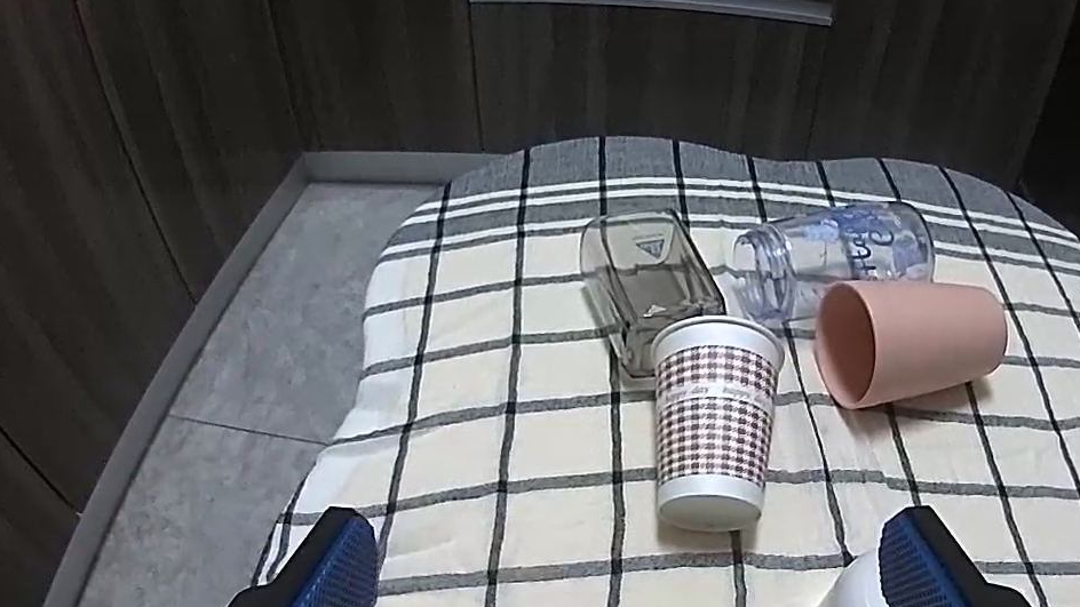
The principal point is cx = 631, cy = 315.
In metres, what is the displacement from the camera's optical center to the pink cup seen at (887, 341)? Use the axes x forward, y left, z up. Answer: (0.366, -0.142, -0.008)
